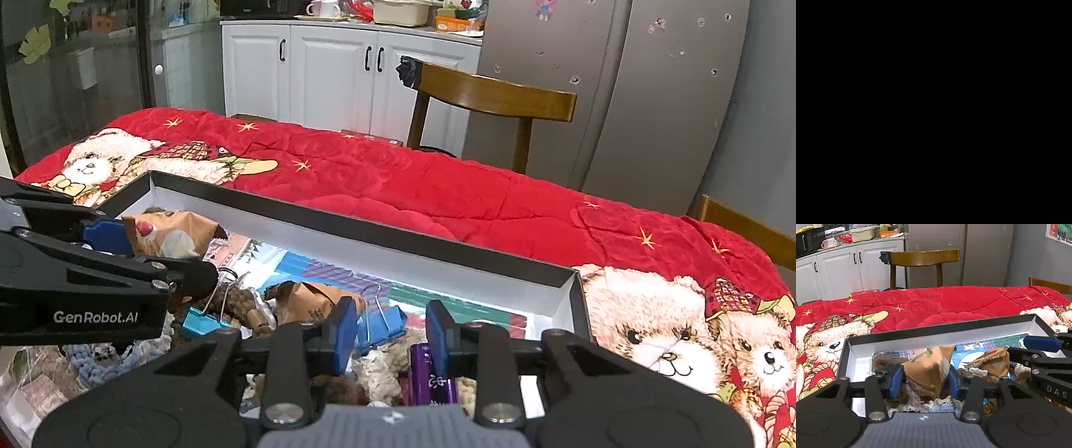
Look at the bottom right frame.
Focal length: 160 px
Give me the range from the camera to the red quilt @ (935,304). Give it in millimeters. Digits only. 339
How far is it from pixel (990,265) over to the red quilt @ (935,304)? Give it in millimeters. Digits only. 1180
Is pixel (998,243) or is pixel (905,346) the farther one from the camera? pixel (998,243)
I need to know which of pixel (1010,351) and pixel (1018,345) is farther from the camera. pixel (1018,345)
